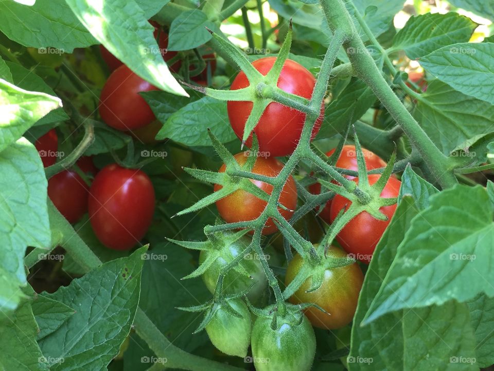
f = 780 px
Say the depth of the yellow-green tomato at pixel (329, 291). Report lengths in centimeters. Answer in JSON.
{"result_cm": 26}

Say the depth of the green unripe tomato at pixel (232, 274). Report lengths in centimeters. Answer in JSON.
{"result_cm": 26}

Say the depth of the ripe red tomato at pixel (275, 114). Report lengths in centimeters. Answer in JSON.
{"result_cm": 25}

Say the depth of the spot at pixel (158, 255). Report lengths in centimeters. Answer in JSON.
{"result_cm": 34}

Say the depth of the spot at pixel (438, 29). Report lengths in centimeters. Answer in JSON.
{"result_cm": 30}

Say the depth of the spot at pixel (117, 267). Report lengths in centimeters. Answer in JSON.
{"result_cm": 27}

